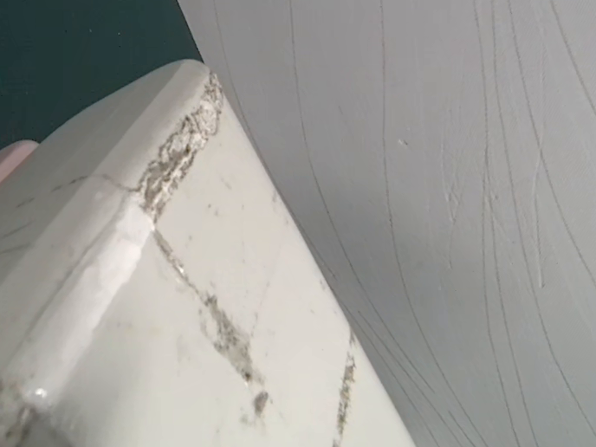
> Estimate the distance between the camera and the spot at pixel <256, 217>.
181 millimeters
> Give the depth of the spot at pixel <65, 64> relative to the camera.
427 millimeters
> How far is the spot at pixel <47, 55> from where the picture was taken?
412 millimeters
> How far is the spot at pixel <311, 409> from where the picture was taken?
180 millimeters
